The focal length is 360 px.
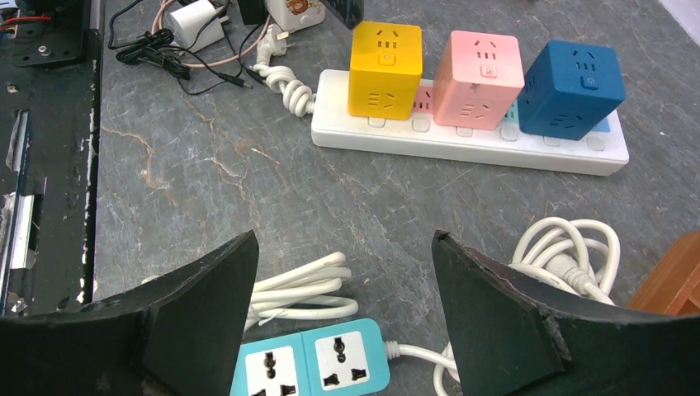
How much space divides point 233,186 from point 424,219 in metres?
0.182

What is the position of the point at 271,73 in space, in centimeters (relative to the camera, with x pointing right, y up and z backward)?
(-7.8, 12.9, -36.3)

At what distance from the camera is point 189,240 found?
1.030 ft

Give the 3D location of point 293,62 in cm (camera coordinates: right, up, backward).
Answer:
(-6.2, 15.5, -40.4)

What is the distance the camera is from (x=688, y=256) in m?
0.289

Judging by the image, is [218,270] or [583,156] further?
[583,156]

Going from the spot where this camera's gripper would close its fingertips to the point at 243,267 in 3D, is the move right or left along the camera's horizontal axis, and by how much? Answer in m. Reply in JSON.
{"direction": "left", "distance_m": 0.036}

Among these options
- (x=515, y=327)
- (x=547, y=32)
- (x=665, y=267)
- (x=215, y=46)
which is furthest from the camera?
(x=547, y=32)

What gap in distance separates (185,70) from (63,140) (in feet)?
0.449

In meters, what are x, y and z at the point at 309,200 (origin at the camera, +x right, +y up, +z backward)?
(-0.036, -0.001, -0.334)

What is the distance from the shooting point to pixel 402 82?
0.961ft

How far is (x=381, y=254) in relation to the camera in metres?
0.314

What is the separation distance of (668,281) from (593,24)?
334mm

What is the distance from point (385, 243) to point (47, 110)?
370 mm

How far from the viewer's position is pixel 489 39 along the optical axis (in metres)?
0.305

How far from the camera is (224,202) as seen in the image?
330mm

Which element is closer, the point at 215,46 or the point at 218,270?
the point at 218,270

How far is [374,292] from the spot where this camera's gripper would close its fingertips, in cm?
16.5

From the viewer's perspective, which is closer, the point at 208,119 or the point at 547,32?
the point at 208,119

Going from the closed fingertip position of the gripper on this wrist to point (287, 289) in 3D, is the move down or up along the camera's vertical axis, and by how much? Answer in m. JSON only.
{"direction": "down", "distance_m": 0.048}

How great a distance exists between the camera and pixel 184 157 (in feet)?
1.143

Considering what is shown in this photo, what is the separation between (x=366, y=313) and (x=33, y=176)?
335 mm

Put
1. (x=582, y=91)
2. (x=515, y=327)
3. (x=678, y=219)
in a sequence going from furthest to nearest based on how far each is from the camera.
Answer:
1. (x=678, y=219)
2. (x=582, y=91)
3. (x=515, y=327)

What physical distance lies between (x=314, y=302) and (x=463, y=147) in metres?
0.193

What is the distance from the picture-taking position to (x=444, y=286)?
13.1cm

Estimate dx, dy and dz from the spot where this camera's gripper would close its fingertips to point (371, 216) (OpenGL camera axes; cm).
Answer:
(2.3, 0.1, -17.9)

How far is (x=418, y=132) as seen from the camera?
0.332 m
